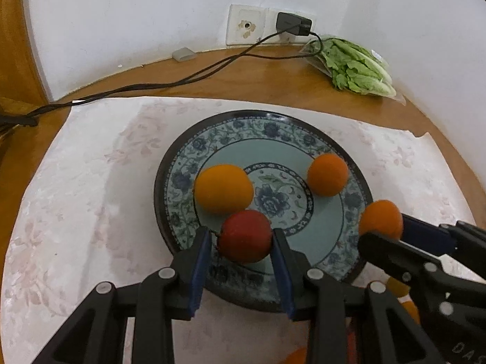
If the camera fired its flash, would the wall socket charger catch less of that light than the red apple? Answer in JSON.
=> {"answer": "yes"}
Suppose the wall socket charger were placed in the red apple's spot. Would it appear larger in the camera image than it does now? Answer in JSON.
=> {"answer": "yes"}
